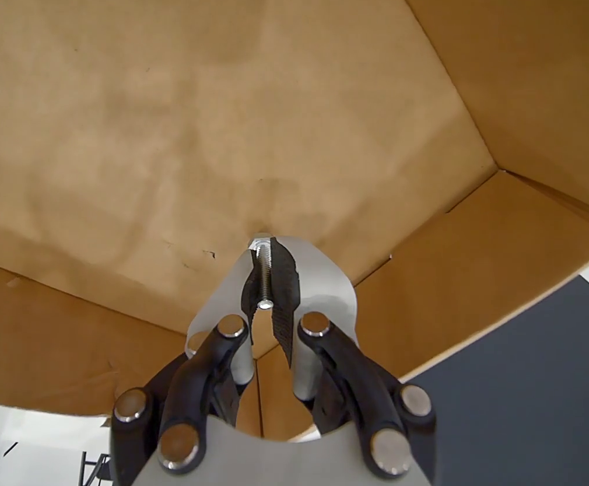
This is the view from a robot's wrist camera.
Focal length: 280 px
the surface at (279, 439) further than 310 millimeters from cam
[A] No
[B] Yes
[A]
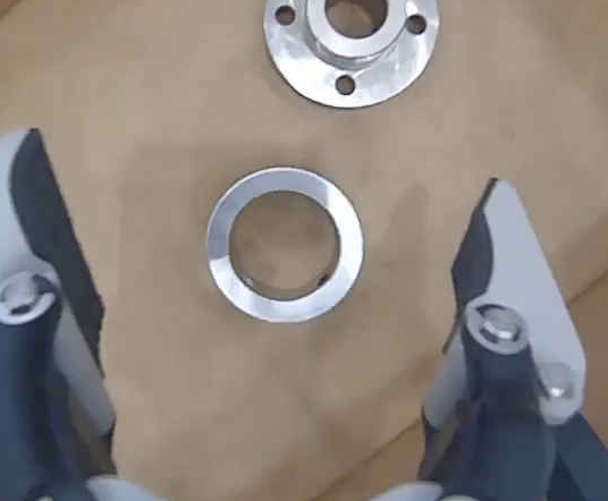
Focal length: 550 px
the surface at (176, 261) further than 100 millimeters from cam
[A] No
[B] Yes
[B]
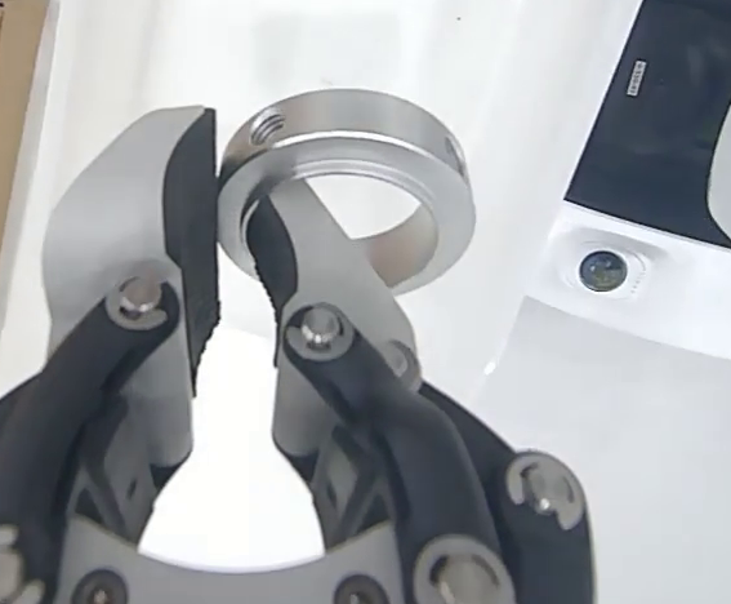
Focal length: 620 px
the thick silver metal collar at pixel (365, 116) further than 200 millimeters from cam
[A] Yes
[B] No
[B]
